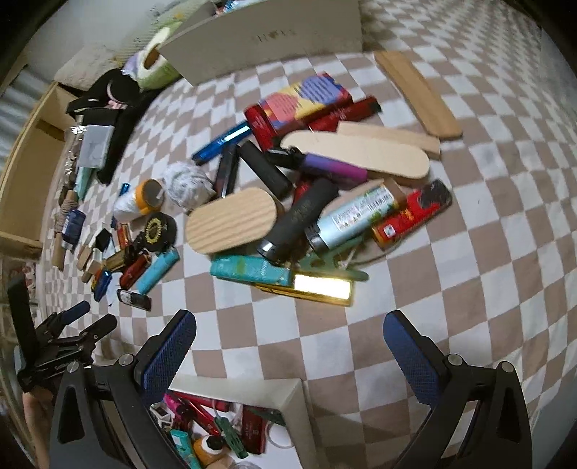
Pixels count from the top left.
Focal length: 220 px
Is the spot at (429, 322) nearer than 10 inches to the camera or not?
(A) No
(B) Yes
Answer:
B
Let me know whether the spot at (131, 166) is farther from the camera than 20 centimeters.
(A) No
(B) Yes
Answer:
B
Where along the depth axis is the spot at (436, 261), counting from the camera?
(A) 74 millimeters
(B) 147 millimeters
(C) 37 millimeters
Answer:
B
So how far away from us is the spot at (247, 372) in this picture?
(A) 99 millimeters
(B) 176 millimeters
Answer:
B
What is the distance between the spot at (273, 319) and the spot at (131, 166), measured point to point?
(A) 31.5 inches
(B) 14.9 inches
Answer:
B
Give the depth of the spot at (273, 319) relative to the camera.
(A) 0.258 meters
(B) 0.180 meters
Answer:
B
